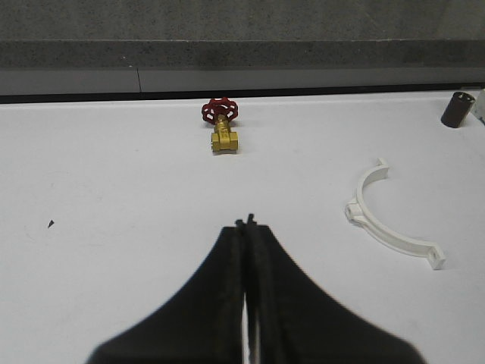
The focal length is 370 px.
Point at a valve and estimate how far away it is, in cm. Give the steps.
Location: (220, 111)
Endpoints: (219, 98), (219, 150)
Size in the image = 150 − 98 = 52 px
True size ≈ 7.3 cm
Depth = focal length × true size ÷ size in the image = 370 × 7.3 ÷ 52 = 51.9 cm
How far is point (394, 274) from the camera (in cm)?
37.7
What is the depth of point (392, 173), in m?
0.488
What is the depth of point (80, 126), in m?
0.520
